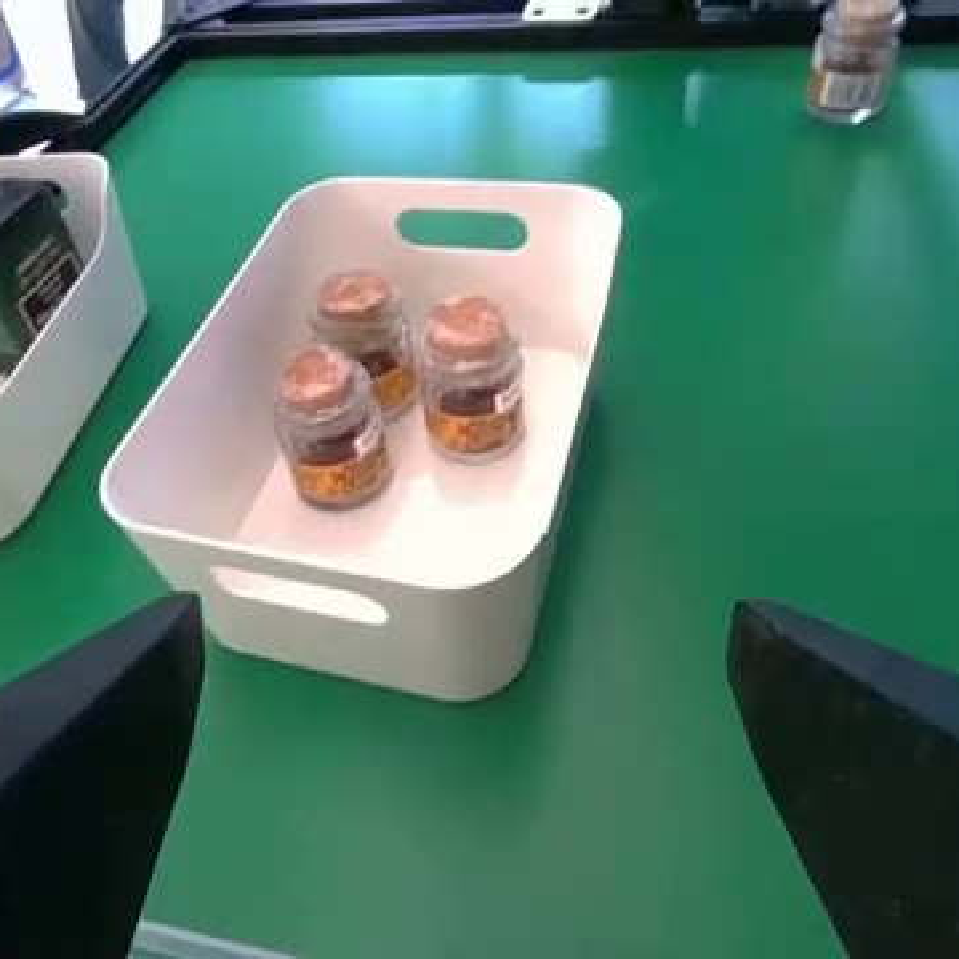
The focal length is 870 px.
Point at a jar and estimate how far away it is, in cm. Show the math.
Position in the image: (470, 347)
Opposite edges: (467, 296), (474, 459)
Span in the image = sqrt((474 - 467)^2 + (459 - 296)^2) = 163 px
Real span ≈ 6.4 cm
Distance from the camera = focal length * real span / span in the image = 870 * 6.4 / 163 = 34.2 cm
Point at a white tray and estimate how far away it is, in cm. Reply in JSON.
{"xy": [379, 595], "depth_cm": 24.2}
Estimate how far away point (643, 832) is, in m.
0.256
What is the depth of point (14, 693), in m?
0.076
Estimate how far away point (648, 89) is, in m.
0.549
